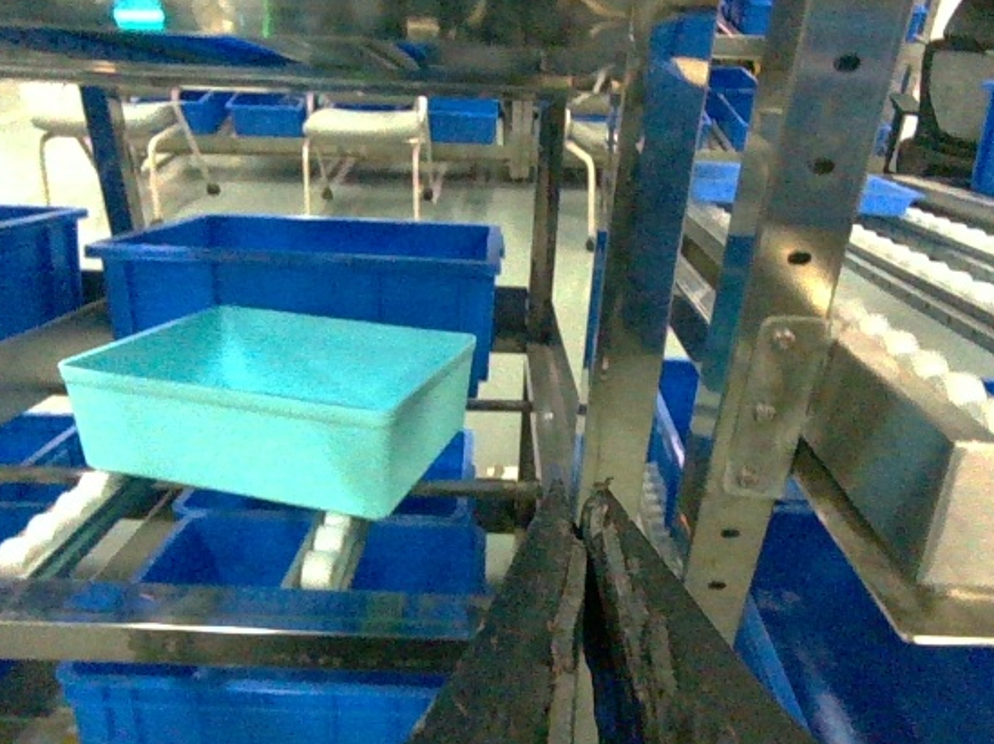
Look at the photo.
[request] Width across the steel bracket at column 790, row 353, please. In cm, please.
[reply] 3.9 cm.
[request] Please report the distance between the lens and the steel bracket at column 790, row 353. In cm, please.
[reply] 40.5 cm.
